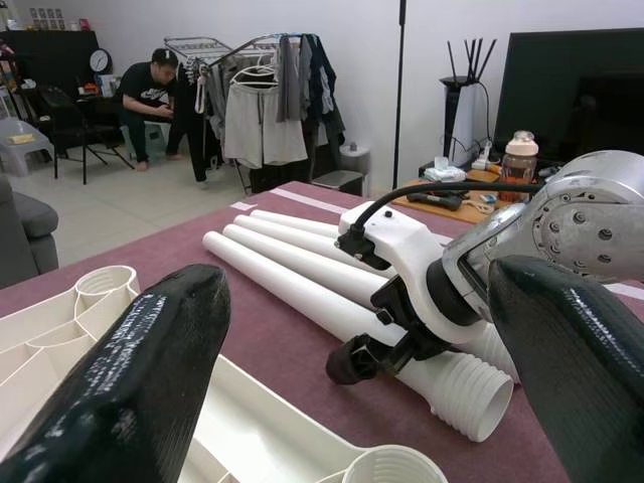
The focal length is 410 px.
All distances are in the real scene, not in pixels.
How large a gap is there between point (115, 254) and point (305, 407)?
39.5 centimetres

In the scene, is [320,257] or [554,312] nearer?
[554,312]

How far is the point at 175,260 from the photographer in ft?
1.796

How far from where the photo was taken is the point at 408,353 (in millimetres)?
281

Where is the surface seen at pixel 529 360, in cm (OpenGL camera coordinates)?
(4.2, -2.5, -8.3)

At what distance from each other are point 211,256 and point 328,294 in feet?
0.730

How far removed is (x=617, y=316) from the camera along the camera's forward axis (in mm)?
67

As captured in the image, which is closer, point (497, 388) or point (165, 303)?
point (165, 303)

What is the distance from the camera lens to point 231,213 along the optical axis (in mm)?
698

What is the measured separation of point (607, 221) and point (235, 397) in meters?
0.271

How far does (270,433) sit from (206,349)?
9.11 inches

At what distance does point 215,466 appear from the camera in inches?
9.91

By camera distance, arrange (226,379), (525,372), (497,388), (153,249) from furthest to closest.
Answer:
1. (153,249)
2. (226,379)
3. (497,388)
4. (525,372)

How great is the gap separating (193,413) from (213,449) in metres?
0.236

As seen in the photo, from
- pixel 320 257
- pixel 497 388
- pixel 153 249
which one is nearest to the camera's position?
pixel 497 388

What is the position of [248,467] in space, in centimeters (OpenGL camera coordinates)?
(-5.0, -14.9, -26.5)

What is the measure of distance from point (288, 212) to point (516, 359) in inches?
24.34

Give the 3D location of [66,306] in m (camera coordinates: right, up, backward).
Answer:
(-0.261, -0.067, -0.410)

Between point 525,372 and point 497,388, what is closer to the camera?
point 525,372

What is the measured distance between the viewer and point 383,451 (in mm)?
235

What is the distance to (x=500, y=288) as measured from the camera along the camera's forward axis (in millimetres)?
95

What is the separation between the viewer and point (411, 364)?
1.003 feet

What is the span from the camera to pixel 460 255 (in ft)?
0.816
